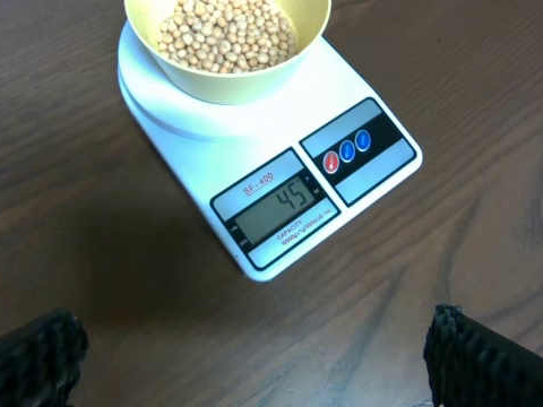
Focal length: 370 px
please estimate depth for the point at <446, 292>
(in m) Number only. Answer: 0.245
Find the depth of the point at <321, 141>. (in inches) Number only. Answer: 10.0
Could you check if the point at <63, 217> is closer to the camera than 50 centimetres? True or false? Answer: True.
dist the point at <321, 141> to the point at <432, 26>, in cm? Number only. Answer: 17.1
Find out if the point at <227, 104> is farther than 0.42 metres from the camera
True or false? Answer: False.
